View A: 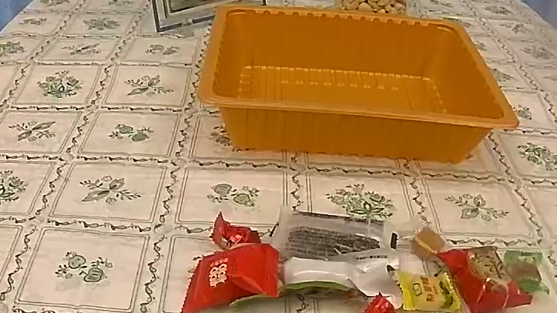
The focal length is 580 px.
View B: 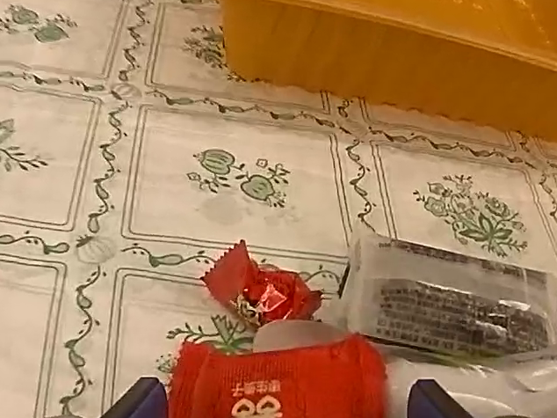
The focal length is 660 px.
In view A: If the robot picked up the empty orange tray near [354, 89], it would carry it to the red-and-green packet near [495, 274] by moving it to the right in the frame.
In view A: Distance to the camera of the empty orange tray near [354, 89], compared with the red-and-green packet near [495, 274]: farther.
